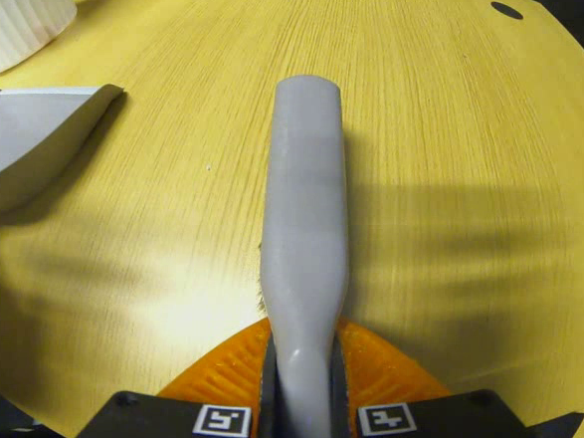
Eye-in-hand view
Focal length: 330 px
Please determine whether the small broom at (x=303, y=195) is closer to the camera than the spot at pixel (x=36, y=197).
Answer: Yes
